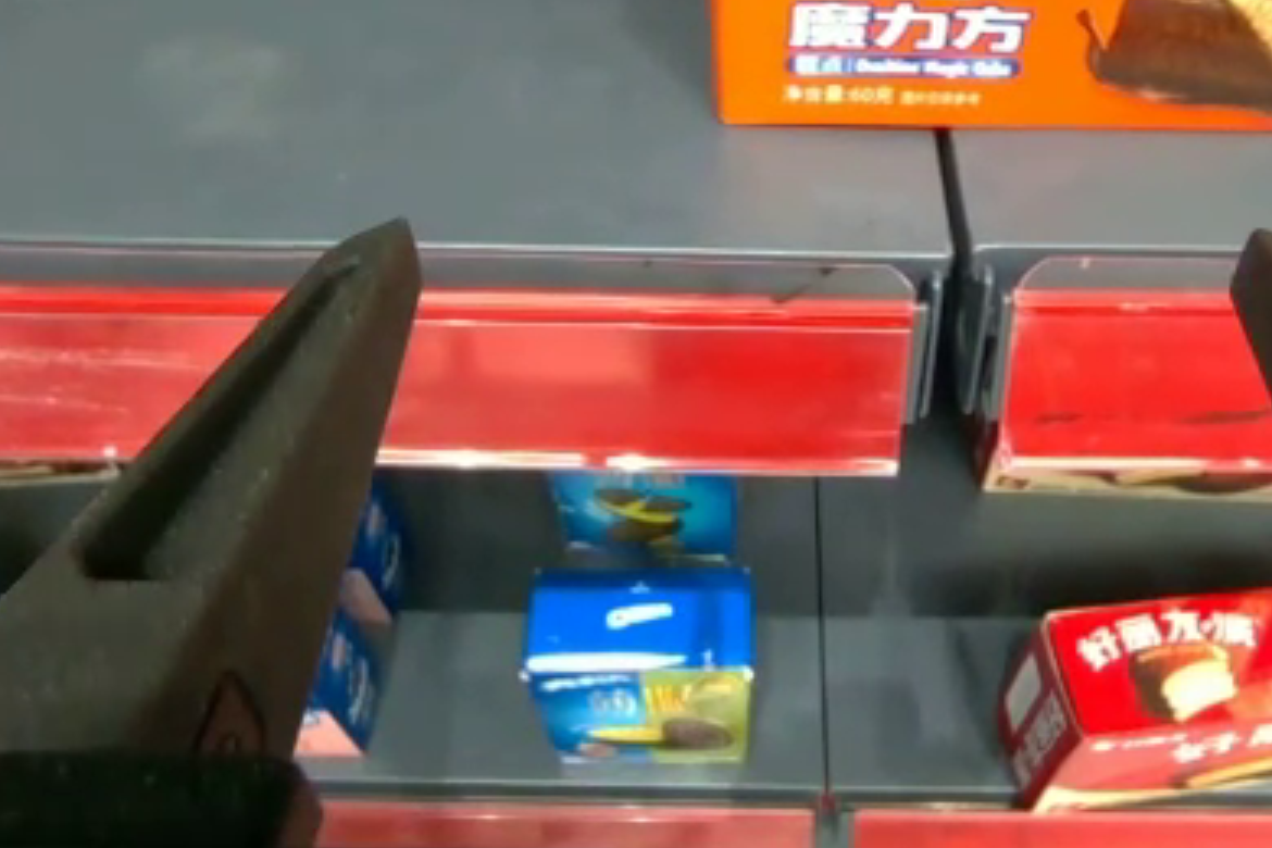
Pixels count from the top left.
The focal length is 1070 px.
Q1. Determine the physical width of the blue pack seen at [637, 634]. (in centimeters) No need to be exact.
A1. about 10 centimeters

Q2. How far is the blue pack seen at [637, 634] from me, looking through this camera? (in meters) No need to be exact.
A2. about 0.47 meters

